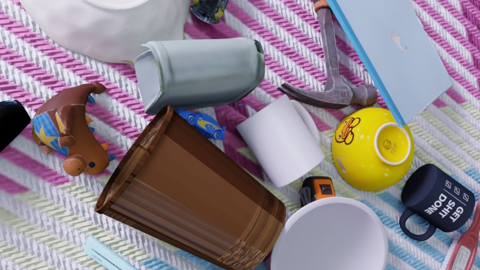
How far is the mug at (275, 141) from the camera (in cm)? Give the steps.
Edge pixels: (263, 108), (306, 173)
Physical size ≈ 10.0 cm
Apparent size = sqrt((306 - 263)^2 + (173 - 108)^2) = 78 px
Focal length ≈ 500 px
Depth = focal length * physical size / apparent size = 500 * 10.0 / 78 = 64.1 cm
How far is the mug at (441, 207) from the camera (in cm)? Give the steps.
Edge pixels: (427, 163), (427, 239)
Physical size ≈ 10.9 cm
Apparent size = 239 - 163 = 76 px
Depth = focal length * physical size / apparent size = 500 * 10.9 / 76 = 71.7 cm
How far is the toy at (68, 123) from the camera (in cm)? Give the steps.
Edge pixels: (74, 86), (74, 176)
Physical size ≈ 9.8 cm
Apparent size = 176 - 86 = 90 px
Depth = focal length * physical size / apparent size = 500 * 9.8 / 90 = 54.4 cm
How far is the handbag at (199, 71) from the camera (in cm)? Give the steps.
Edge pixels: (137, 82), (265, 64)
Physical size ≈ 14.4 cm
Apparent size = sqrt((265 - 137)^2 + (82 - 64)^2) = 129 px
Depth = focal length * physical size / apparent size = 500 * 14.4 / 129 = 55.8 cm
